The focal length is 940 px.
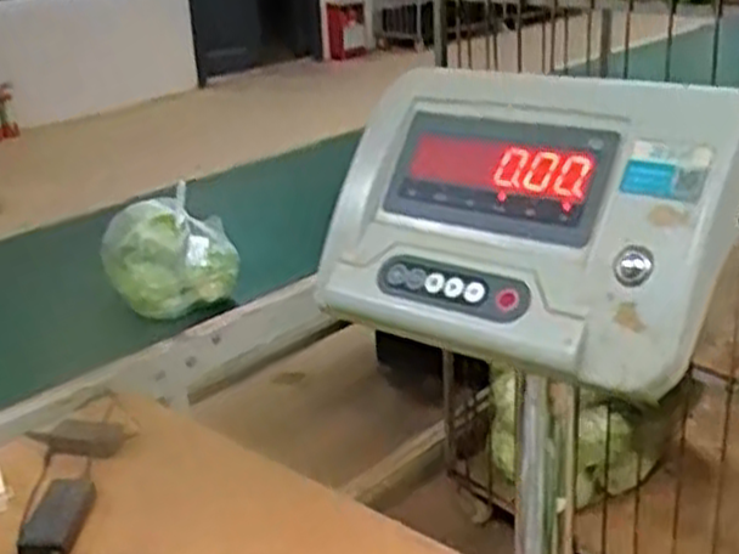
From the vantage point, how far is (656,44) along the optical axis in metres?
1.540

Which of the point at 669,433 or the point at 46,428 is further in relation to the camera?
the point at 669,433

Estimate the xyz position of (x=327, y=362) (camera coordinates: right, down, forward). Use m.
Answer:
(-0.124, 0.253, 2.763)

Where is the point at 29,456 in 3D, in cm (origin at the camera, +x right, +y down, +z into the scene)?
(-47.5, 25.1, 130.7)

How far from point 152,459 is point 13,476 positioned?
0.715ft

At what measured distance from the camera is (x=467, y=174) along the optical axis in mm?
554

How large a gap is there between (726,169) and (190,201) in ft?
4.905

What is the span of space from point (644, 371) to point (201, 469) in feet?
2.913

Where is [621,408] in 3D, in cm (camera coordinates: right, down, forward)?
(51.2, 26.7, 190.5)

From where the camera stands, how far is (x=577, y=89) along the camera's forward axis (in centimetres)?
50.1

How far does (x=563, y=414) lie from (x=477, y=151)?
0.555 feet

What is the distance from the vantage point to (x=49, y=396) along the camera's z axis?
1394 mm

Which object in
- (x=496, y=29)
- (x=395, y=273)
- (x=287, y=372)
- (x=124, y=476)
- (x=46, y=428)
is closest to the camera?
(x=395, y=273)

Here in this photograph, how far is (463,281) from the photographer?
0.495m

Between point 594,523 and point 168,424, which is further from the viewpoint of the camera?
point 594,523

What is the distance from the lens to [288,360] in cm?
267.4

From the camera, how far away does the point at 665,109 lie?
18.14 inches

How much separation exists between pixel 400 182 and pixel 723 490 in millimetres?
1411

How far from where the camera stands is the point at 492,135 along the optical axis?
1.800 feet

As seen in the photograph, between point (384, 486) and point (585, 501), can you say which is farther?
point (384, 486)

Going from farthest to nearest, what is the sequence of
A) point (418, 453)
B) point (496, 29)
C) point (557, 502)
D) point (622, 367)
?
point (418, 453), point (496, 29), point (557, 502), point (622, 367)

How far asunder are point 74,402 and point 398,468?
107.9 centimetres

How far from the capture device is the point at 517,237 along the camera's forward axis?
1.621ft
